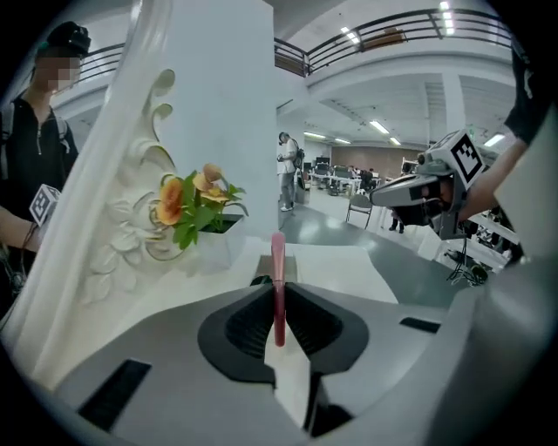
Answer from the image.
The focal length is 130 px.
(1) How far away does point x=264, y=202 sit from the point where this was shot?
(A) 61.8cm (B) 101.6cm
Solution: A
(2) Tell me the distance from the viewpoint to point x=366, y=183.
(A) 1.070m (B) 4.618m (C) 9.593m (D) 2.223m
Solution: B
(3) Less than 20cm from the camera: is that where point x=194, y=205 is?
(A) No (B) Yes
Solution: B
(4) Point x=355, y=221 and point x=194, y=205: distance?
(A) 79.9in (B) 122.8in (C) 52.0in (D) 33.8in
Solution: B
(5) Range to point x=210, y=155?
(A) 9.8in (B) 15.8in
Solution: B
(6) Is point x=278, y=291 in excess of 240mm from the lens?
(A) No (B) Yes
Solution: A
